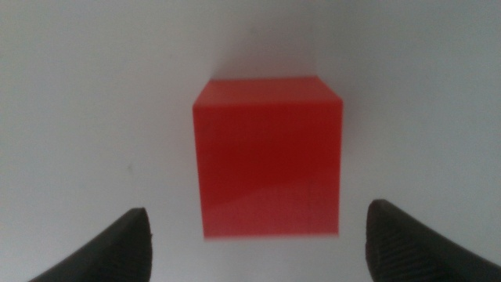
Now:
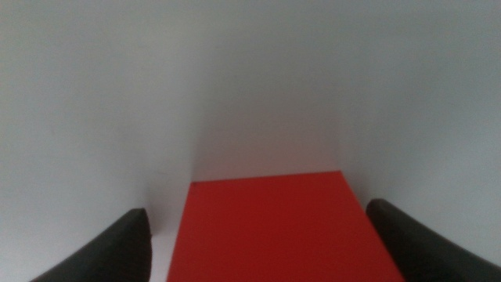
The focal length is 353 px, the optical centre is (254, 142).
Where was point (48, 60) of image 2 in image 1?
out of view
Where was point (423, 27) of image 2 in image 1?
out of view
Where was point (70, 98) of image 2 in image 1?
out of view
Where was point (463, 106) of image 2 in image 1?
out of view
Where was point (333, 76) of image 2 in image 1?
out of view
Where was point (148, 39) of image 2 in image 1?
out of view
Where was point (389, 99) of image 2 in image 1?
out of view
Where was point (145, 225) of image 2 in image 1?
on the gripper
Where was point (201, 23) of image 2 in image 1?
out of view
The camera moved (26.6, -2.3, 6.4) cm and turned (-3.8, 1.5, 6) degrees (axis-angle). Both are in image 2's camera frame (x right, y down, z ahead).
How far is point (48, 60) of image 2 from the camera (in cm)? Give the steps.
Match in image 1: out of view, so can't triangulate
Depth by eye ≈ 10.2 cm
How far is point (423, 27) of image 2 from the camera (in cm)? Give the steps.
Match in image 1: out of view, so can't triangulate
Depth by eye ≈ 10.5 cm
